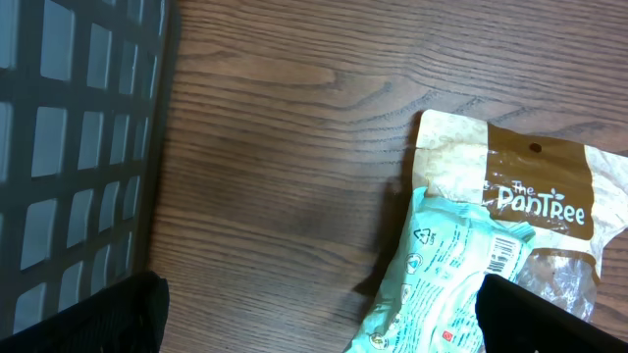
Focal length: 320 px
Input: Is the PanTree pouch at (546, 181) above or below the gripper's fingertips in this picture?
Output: above
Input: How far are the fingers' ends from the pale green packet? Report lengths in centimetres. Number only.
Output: 11.8
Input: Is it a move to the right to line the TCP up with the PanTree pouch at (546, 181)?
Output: yes
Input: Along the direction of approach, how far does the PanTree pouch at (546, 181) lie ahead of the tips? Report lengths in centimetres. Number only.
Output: 10.4
